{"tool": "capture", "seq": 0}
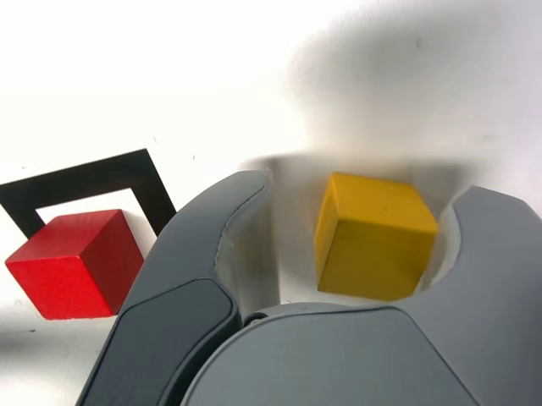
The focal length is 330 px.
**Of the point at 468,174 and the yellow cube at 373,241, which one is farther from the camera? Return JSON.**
{"value": "point at 468,174"}

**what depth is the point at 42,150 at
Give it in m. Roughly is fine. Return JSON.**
{"value_m": 0.16}

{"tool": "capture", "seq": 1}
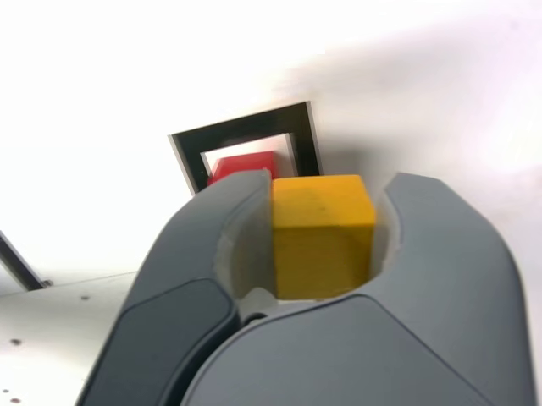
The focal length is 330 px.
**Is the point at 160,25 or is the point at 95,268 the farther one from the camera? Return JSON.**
{"value": "point at 95,268"}

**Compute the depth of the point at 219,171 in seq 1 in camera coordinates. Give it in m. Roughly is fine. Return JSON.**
{"value_m": 0.22}

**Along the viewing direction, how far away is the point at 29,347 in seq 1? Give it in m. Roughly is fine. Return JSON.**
{"value_m": 0.35}

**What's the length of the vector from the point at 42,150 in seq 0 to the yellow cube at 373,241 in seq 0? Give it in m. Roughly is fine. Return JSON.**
{"value_m": 0.16}

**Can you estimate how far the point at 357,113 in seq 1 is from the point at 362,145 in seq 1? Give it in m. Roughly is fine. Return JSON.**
{"value_m": 0.02}

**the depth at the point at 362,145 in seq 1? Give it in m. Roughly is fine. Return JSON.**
{"value_m": 0.23}

